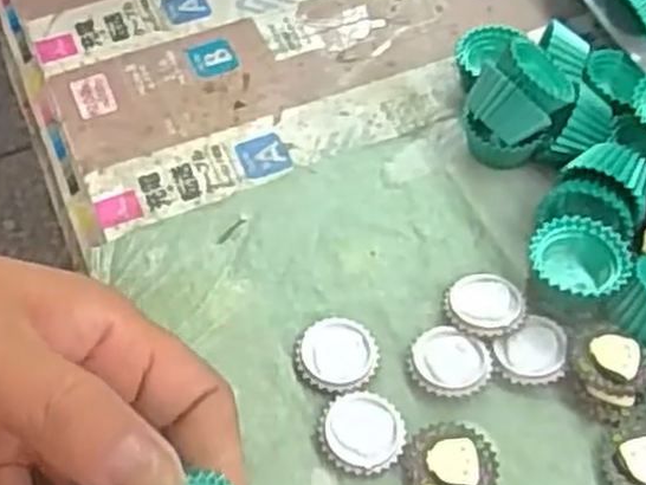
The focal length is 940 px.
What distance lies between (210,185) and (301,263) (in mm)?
51

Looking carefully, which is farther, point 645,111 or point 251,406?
point 645,111

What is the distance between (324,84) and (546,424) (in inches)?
6.65

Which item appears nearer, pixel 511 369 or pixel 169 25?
pixel 511 369

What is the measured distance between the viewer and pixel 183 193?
368mm

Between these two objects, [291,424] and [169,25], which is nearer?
[291,424]

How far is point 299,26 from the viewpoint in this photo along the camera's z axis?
0.421 metres

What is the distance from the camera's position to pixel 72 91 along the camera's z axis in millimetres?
397

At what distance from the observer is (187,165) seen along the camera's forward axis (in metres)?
0.376

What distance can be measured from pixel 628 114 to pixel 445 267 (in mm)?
97

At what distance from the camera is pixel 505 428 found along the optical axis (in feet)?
1.038

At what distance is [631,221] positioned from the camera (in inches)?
13.37

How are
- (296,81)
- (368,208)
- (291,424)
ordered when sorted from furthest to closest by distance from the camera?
(296,81), (368,208), (291,424)

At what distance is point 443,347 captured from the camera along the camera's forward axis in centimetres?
32.9

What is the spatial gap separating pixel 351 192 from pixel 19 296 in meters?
0.159

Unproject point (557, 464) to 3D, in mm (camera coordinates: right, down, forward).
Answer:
(75, 71, 311)

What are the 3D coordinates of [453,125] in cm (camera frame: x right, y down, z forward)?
(5.3, -4.8, 38.9)

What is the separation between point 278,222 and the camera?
36.0 centimetres

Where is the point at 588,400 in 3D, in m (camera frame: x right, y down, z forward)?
(0.088, 0.052, 0.321)

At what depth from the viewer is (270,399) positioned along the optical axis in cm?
31.9

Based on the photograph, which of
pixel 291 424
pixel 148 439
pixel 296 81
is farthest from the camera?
pixel 296 81

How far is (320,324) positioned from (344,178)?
2.71 inches

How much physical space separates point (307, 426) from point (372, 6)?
206mm
